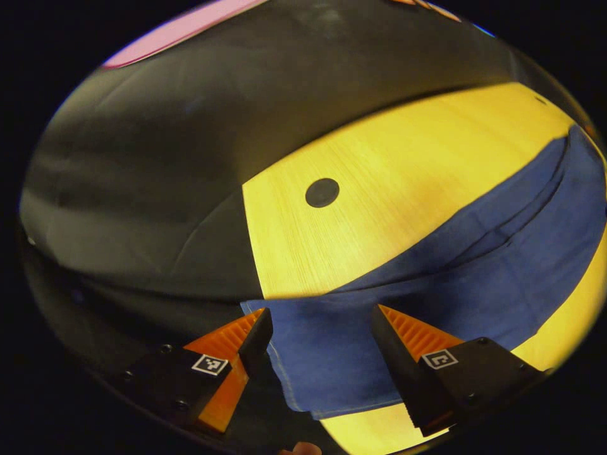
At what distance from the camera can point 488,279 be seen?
0.141m

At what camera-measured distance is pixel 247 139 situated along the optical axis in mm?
301

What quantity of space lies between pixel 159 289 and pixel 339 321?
47.4cm

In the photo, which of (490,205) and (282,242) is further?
(282,242)

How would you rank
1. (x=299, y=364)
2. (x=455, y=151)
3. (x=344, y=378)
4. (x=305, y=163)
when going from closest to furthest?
(x=344, y=378)
(x=299, y=364)
(x=455, y=151)
(x=305, y=163)

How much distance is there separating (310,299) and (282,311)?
0.041m

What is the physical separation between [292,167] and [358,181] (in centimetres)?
13.7

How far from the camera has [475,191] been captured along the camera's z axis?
19.6 centimetres

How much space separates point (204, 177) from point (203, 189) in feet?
0.103

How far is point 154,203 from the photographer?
317 mm

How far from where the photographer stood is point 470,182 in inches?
8.02

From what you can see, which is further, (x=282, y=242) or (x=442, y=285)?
(x=282, y=242)

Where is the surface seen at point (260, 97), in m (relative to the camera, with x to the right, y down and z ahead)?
(-0.067, -0.215, 0.232)

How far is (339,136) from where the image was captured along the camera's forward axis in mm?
348

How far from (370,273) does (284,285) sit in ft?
0.391

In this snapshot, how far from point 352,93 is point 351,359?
1.403 feet

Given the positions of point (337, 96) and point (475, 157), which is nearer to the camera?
point (475, 157)

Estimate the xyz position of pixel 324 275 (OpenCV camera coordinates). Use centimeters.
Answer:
(2.5, 6.8, 24.4)

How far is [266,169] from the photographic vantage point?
0.395 metres

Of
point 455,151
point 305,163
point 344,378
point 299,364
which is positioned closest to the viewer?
point 344,378

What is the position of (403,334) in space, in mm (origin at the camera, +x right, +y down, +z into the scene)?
(58, 72, 93)

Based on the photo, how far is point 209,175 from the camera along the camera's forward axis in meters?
0.336

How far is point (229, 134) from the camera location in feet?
0.909
